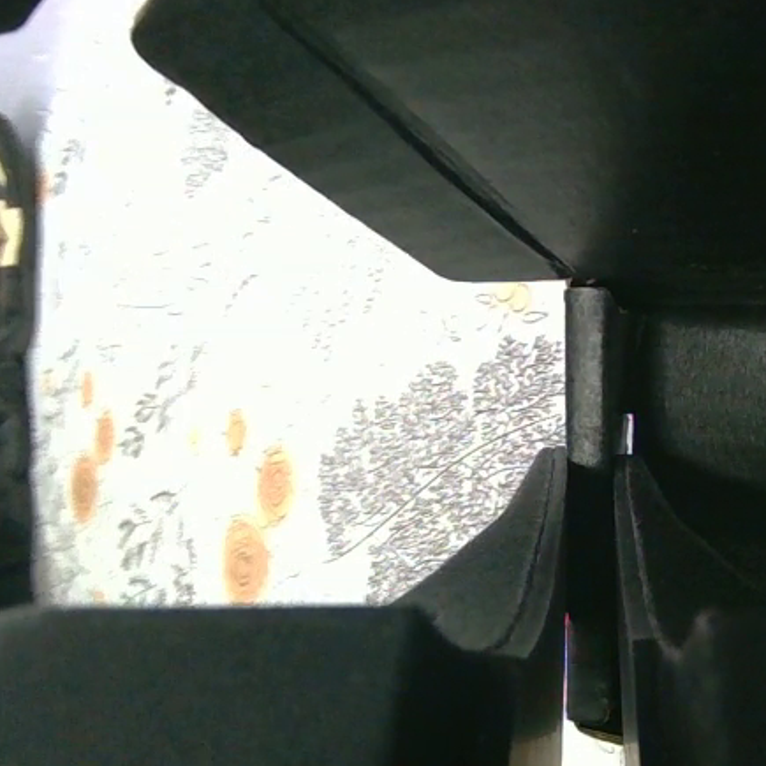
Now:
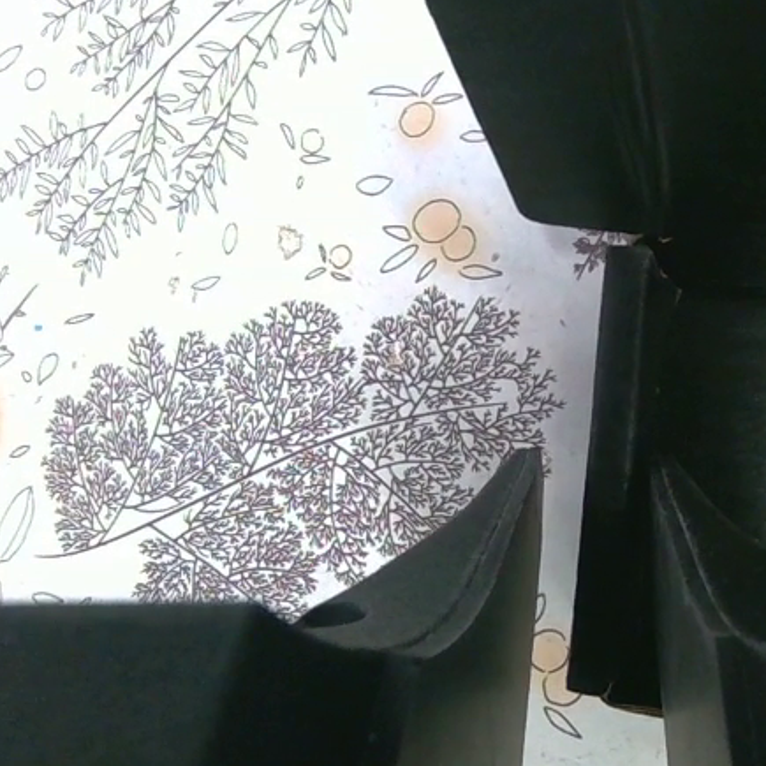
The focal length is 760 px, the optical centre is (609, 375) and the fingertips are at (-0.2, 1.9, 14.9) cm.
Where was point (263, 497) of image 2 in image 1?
[427, 507]
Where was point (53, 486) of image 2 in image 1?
[323, 514]
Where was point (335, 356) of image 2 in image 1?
[457, 397]
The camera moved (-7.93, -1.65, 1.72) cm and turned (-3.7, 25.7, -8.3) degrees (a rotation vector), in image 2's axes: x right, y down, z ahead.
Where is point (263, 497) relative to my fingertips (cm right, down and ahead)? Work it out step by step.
Match in image 1: (427, 507)
Lens distortion: small
Without the rotation = (427, 507) rotated by (3.7, -25.7, 8.3) degrees = (-25, 420)
Disparity in x = -25 - 263 = -288 px
Pixels from centre = -25 - 609 = -634 px
Depth = (focal length * move right - pixels from centre * move ahead) / disparity = (760 * (-7.93) - (-634) * 1.72) / (-288) = (-6026.8 - (-1090.48)) / (-288) = -4936.32 / (-288) = 17.1 cm
Right of the camera = (x - centre x) * depth / focal length = (263 - 609) * 17.1 / 760 = -7.8 cm
Down from the camera = (y - centre y) * depth / focal length = (497 - 375) * 17.1 / 760 = 2.7 cm
From the fingertips = (right, down, depth) - fingertips = (-7.8, 2.7, 17.1) - (-0.2, 1.9, 14.9) = (-7.6, 0.8, 2.2) cm
Would the fingertips close on that exact spot? no
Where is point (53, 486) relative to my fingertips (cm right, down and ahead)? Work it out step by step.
Match in image 1: (323, 514)
Lens distortion: small
Without the rotation = (323, 514) rotated by (3.7, -25.7, 8.3) degrees = (-202, 415)
Disparity in x = -202 - 53 = -255 px
Pixels from centre = -202 - 609 = -811 px
Depth = (focal length * move right - pixels from centre * move ahead) / disparity = (760 * (-7.93) - (-811) * 1.72) / (-255) = (-6026.8 - (-1394.92)) / (-255) = -4631.88 / (-255) = 18.2 cm
Right of the camera ≈ -13.5 cm
Down from the camera ≈ 2.7 cm
From the fingertips = (right, down, depth) - fingertips = (-13.5, 2.7, 18.2) - (-0.2, 1.9, 14.9) = (-13.3, 0.8, 3.3) cm
Would the fingertips close on that exact spot? no
